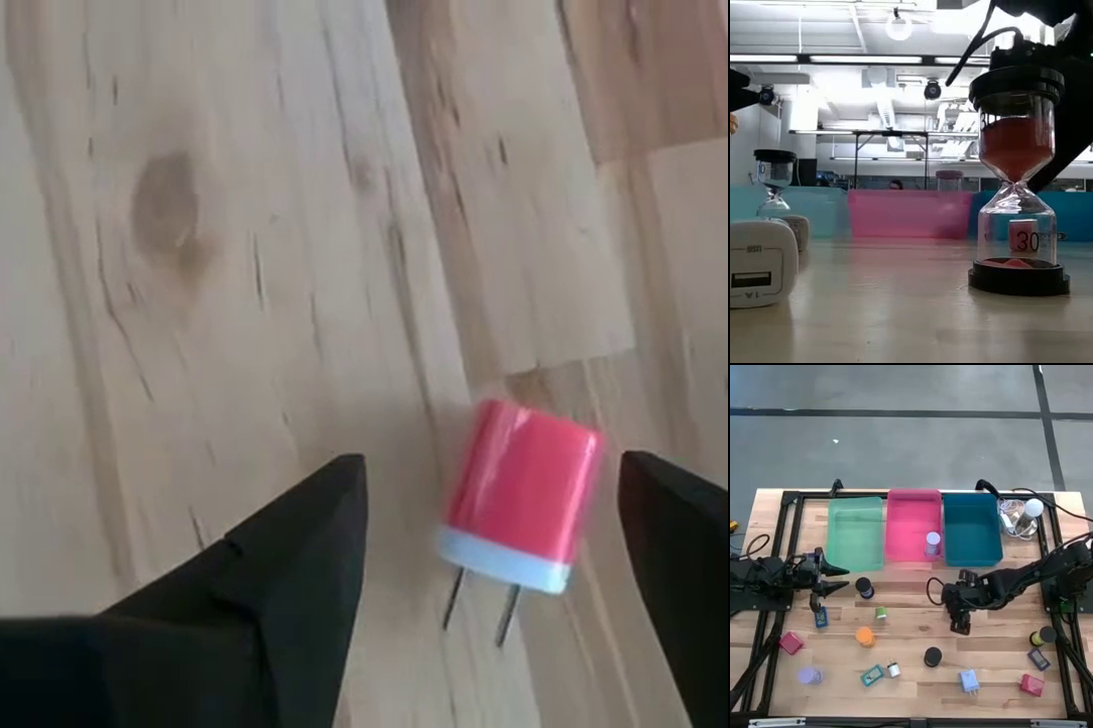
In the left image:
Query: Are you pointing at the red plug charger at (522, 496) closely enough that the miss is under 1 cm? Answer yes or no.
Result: no
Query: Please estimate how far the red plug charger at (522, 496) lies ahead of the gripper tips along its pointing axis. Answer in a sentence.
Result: In the gripper's forward direction, the gap from the tips to the red plug charger at (522, 496) measures 1.2 in.
